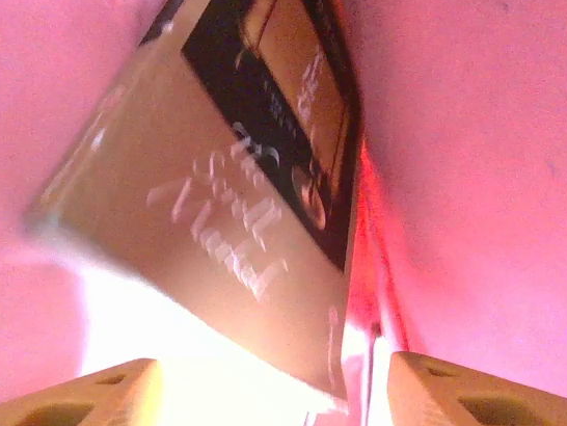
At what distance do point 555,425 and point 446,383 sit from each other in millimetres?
17

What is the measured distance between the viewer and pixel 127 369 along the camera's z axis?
0.268 ft

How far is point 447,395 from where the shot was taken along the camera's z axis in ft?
0.230

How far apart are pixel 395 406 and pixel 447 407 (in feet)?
0.086

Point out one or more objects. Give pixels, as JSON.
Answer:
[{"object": "tilted book", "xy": [210, 218]}]

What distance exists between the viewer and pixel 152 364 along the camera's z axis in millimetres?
85

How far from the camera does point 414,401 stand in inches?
3.07

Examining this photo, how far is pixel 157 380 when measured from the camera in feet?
0.289

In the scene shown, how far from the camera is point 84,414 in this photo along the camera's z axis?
0.069 metres

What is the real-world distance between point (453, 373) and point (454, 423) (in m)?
0.018

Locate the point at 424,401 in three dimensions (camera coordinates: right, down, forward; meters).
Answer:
(0.026, 0.035, 0.074)

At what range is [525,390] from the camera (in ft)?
0.236

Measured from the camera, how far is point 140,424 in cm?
7.8

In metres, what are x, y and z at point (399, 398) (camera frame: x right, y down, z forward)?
(0.025, 0.040, 0.087)
